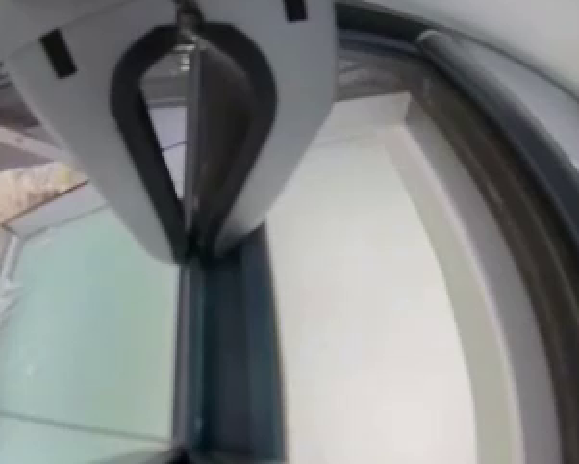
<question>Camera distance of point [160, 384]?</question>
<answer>26.4cm</answer>
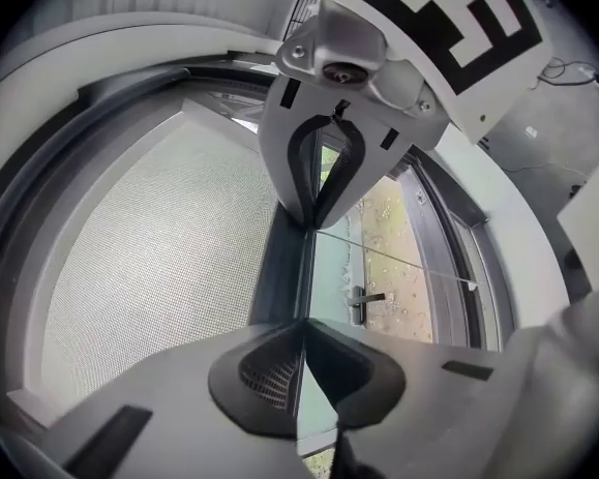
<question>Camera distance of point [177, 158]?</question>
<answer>30.5cm</answer>
